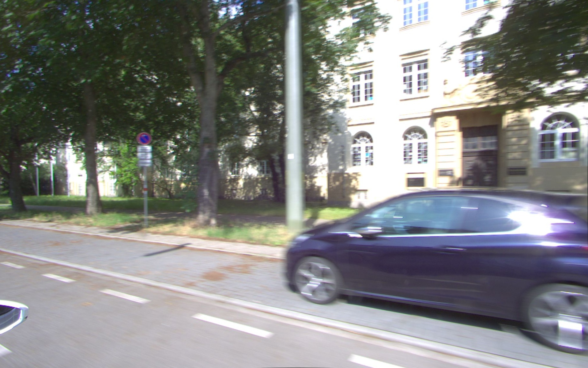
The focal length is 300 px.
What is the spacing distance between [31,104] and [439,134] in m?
20.0

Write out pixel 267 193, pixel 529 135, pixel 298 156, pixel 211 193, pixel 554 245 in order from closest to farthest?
pixel 554 245, pixel 298 156, pixel 211 193, pixel 529 135, pixel 267 193

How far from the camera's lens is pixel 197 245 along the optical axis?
768 cm

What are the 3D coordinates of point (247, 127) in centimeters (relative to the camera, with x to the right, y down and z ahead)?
(-288, -372, 1865)

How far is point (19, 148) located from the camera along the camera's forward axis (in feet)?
55.9

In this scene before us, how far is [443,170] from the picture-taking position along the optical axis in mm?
16939

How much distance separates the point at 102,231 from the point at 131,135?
1044cm

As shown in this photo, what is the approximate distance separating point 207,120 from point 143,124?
8765mm

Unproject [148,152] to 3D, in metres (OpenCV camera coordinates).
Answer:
(-5.24, -1.28, 10.79)

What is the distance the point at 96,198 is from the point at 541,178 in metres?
21.5

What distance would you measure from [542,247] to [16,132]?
23914 mm

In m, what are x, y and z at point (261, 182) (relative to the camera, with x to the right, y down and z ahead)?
(-3.39, -0.73, 31.59)

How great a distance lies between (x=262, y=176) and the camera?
31813 mm

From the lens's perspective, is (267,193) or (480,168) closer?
(480,168)

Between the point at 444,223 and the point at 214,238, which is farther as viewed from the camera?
the point at 214,238

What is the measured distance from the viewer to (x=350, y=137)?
2017cm

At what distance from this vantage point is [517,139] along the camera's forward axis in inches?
600

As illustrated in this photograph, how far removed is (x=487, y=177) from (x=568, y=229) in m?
16.2

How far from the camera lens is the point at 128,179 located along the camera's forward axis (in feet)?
103

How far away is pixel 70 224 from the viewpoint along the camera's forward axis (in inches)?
483

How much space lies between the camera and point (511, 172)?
15.4 meters

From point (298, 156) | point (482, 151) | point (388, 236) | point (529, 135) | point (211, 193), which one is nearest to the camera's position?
point (388, 236)

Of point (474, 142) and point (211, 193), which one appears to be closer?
point (211, 193)
